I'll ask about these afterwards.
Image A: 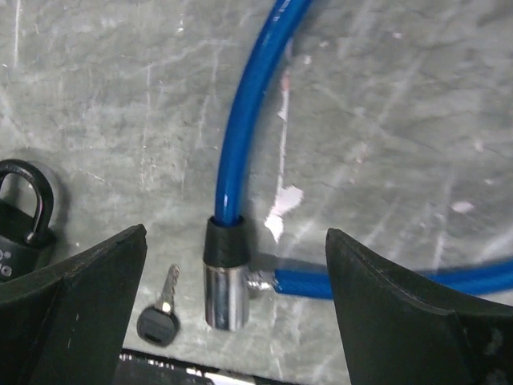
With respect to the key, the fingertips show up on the right side of the frame.
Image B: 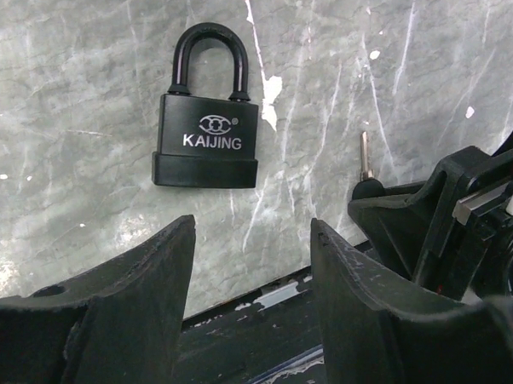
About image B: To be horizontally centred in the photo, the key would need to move left.
